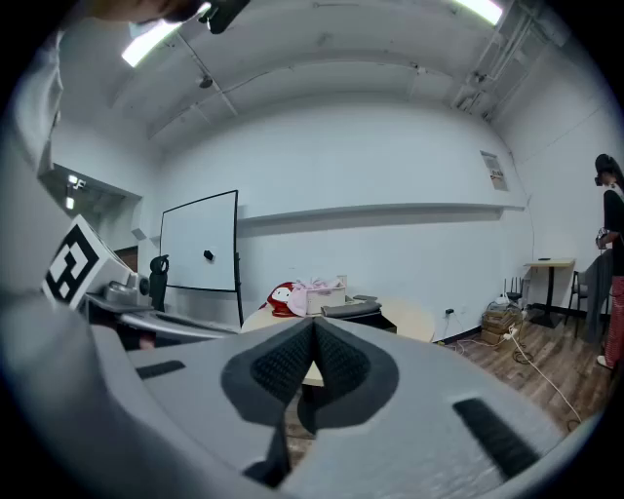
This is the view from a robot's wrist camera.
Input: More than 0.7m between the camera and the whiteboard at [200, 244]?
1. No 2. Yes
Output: 2
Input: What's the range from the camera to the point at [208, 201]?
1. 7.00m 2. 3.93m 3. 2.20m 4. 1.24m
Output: 4
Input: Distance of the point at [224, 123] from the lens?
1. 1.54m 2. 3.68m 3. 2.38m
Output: 1
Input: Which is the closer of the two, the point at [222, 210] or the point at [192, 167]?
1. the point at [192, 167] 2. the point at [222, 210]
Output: 2
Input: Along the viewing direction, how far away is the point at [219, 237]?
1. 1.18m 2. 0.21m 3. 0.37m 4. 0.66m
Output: 1
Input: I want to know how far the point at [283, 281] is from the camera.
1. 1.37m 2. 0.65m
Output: 1
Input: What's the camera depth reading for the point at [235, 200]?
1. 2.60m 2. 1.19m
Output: 2
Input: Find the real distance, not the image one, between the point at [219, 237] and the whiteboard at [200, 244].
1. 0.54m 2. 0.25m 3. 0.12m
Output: 2
